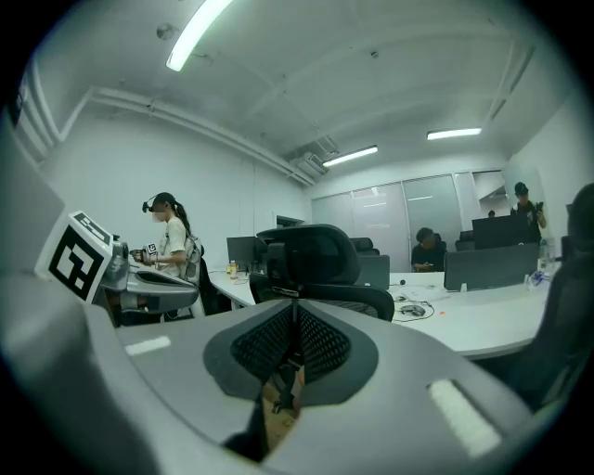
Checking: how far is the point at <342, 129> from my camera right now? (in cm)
about 253.4 cm
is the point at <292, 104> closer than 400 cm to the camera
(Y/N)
Y
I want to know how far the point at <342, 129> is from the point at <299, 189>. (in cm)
about 192.2 cm
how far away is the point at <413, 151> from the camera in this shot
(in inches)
about 89.2 in
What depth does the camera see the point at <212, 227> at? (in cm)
about 207.6 cm
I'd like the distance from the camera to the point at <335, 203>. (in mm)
about 3452 mm
